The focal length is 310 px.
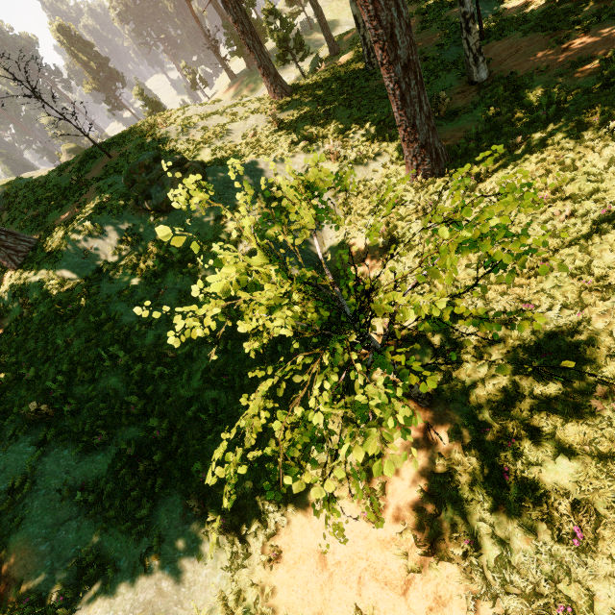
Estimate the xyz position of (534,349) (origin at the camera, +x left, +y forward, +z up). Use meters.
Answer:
(-4.19, 5.67, -0.77)

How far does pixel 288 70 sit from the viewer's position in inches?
1634

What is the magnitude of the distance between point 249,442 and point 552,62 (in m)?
14.5

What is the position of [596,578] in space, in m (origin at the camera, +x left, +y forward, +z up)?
(-3.62, 3.86, -3.39)

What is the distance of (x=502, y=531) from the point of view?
4609mm

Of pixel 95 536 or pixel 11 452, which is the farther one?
pixel 11 452

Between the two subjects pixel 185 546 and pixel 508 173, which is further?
pixel 508 173

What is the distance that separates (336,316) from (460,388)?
3546mm

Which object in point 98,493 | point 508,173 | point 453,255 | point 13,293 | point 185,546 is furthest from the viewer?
point 13,293

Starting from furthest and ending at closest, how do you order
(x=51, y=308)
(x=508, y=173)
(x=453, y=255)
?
(x=51, y=308) → (x=508, y=173) → (x=453, y=255)

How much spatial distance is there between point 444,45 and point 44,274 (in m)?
20.4

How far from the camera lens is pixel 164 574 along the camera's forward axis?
5.94 meters

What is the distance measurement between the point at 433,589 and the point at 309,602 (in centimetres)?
210

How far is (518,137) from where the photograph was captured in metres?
8.62

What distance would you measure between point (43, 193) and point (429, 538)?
25.7 meters

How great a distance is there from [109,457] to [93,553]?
2028 mm

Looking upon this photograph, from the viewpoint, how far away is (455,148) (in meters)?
9.82

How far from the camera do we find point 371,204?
1083 cm

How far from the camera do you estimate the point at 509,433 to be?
16.8ft

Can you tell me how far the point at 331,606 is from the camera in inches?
199

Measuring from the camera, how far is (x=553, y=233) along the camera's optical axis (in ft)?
22.0

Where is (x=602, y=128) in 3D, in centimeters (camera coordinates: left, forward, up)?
(-706, 735, 428)
